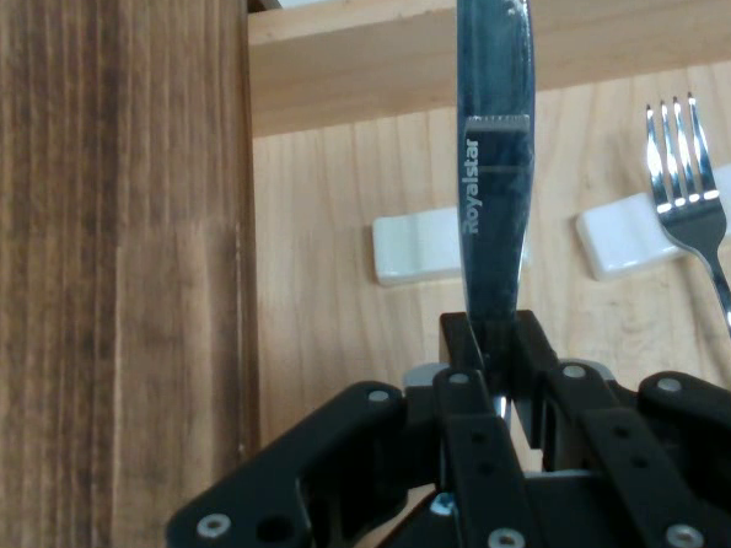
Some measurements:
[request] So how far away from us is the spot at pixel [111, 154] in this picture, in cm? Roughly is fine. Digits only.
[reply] 29
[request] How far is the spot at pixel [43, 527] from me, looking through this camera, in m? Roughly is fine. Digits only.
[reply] 0.27
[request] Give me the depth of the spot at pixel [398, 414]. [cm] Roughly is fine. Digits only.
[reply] 14
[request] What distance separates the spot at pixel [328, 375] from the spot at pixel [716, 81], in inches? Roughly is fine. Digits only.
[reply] 9
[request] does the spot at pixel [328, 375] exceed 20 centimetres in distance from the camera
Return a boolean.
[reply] True
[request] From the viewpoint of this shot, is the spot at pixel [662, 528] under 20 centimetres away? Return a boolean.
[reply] True
